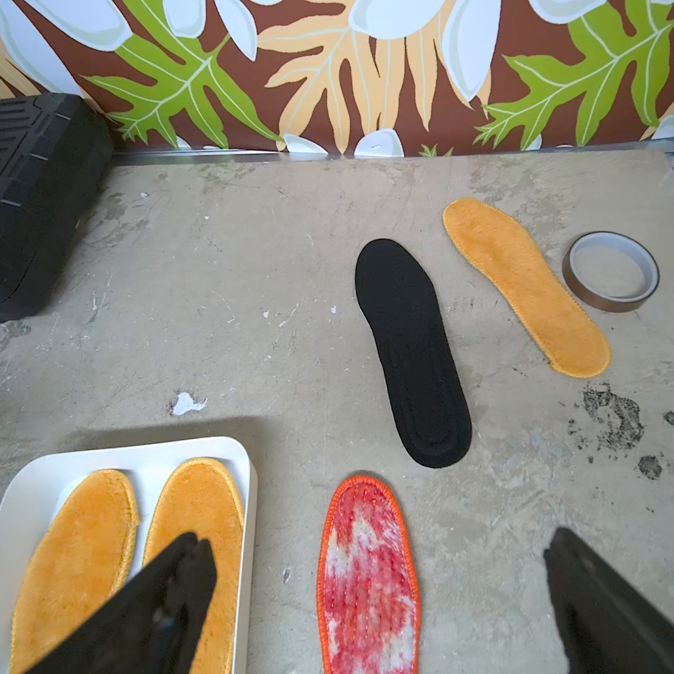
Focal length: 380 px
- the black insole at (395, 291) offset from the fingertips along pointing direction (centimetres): 30.9
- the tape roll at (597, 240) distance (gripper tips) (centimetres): 42.1
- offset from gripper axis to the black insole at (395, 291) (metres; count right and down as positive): 0.021, 0.048
